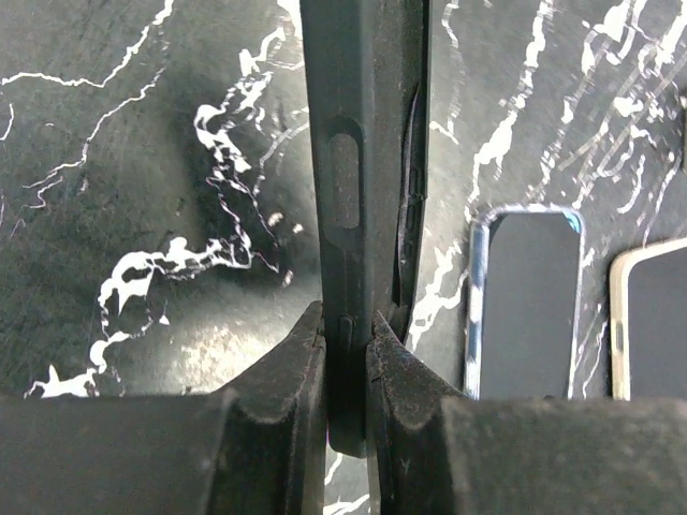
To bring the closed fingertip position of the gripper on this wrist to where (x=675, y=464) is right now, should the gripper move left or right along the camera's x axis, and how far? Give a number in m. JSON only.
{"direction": "right", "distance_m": 0.022}

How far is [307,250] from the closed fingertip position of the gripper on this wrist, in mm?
74

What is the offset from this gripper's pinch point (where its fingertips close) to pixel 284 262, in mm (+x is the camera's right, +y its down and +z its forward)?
(-28, -17, 66)

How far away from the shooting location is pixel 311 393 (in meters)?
0.09

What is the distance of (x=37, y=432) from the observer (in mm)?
33

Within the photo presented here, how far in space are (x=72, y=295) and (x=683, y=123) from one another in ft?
1.20

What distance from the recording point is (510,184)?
255 millimetres

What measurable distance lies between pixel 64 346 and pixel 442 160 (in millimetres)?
191

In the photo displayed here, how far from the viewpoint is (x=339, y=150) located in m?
0.09

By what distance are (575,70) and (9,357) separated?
31.2cm

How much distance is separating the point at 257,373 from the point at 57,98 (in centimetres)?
14.9

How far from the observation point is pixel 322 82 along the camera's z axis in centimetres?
8.6

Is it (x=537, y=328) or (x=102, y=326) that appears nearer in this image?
(x=102, y=326)

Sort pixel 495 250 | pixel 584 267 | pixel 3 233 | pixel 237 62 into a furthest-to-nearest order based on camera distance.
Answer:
pixel 584 267 > pixel 495 250 > pixel 237 62 > pixel 3 233

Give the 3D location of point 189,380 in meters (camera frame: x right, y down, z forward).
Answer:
(-0.068, 0.055, 0.207)

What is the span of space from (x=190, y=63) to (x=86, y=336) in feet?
0.39

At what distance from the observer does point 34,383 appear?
7.30 inches

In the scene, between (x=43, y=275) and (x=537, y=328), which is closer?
(x=43, y=275)

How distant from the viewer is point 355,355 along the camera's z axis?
114 mm

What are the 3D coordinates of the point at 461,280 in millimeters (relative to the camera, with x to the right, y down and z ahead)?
(64, 13, 252)

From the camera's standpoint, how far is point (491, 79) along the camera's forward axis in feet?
0.79

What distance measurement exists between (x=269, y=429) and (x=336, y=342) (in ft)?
0.22

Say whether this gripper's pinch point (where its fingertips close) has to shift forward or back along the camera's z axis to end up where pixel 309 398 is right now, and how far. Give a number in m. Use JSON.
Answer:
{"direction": "back", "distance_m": 0.068}

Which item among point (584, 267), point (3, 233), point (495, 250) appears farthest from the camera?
point (584, 267)

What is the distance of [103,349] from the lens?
0.633ft

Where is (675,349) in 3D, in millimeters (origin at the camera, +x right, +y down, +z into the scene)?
(228, 63, 309)

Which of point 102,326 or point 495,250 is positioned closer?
point 102,326
